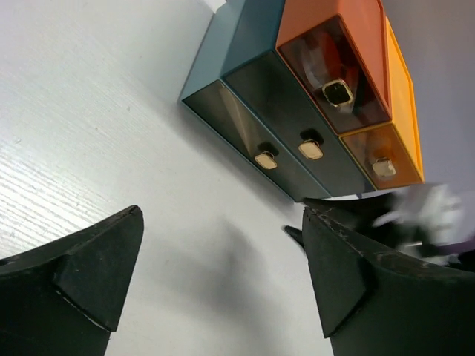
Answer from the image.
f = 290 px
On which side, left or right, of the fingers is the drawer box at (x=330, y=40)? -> Pretty sure it's right.
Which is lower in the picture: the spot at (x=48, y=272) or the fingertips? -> In the picture, the spot at (x=48, y=272) appears lower than the fingertips.
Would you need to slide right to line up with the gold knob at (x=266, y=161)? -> yep
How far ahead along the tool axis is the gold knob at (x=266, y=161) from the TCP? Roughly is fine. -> 24 centimetres more.
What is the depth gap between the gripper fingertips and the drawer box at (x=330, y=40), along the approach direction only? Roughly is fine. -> 21 centimetres or so.
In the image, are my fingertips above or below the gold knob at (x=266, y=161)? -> The fingertips appear below the gold knob at (x=266, y=161) in the image.
